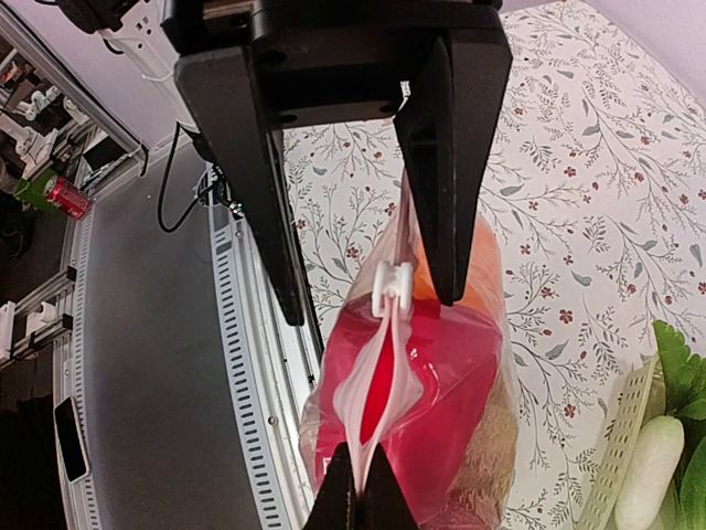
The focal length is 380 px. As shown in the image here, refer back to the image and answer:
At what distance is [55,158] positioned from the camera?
933 mm

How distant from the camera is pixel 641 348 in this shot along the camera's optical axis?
0.328 m

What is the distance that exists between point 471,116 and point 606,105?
1.798 feet

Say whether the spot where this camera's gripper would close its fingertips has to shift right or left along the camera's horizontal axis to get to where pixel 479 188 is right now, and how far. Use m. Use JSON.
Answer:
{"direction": "right", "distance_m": 0.034}

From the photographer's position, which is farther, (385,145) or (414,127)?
(385,145)

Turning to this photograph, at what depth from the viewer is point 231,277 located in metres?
0.519

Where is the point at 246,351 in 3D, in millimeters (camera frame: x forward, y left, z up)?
(467, 140, -115)

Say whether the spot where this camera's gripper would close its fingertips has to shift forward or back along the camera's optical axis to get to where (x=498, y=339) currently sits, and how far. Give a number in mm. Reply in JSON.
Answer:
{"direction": "forward", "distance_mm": 28}

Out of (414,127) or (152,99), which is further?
(152,99)

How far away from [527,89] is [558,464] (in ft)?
1.710

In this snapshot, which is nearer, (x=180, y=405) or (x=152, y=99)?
(x=180, y=405)

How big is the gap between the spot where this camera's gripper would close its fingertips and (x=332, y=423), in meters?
0.012

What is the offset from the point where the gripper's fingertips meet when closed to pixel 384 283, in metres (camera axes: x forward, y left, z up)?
(0.008, -0.007, 0.047)

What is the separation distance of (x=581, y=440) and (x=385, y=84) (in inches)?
15.19

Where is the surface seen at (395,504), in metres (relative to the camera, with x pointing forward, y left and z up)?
(0.063, -0.008, -0.047)

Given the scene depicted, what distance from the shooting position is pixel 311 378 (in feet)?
1.404

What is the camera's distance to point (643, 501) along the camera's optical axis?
0.752ft

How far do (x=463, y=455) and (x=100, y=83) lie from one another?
31.61 inches

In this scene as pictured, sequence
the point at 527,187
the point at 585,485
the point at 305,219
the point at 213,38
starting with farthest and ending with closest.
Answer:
the point at 305,219 → the point at 527,187 → the point at 585,485 → the point at 213,38

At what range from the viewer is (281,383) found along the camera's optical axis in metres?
0.436

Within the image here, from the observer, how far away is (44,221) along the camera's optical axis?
8.022ft

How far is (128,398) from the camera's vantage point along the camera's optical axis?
494 millimetres

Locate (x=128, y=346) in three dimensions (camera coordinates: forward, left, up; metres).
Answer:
(0.531, 0.370, -0.136)

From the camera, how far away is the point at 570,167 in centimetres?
43.7

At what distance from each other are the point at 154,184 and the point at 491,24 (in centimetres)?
73.2

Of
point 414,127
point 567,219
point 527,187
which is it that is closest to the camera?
point 414,127

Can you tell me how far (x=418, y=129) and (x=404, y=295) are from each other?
62 mm
